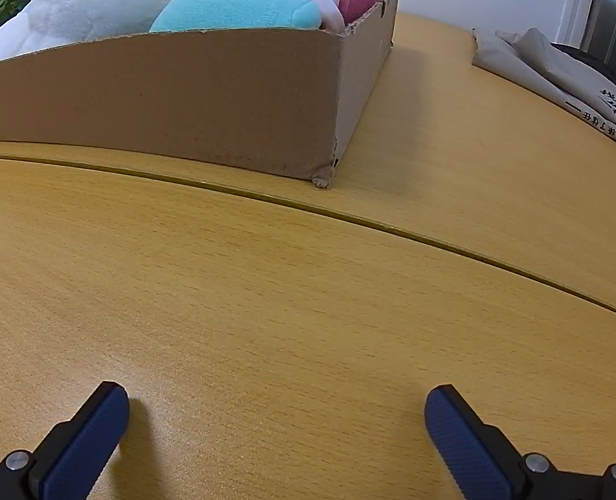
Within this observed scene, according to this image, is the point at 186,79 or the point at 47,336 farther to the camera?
the point at 186,79

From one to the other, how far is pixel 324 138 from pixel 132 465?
155 mm

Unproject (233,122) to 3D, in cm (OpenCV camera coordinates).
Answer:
(-3.6, -6.4, 16.5)

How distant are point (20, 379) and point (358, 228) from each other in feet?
0.54

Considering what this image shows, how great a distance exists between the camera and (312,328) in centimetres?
12.9

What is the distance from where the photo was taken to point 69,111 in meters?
0.18

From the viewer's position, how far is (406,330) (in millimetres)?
130

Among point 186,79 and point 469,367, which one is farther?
point 186,79

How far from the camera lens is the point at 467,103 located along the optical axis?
11.44 inches

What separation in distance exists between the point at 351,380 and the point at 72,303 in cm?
11.9

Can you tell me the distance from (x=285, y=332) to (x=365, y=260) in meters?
0.05

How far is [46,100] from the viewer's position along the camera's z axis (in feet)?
0.56

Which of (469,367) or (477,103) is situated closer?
(469,367)

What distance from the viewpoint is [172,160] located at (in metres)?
0.19

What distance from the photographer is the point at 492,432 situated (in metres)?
0.07

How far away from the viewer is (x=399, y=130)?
23.3cm

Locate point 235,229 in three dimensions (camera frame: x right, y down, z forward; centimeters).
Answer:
(-3.3, -1.0, 15.9)
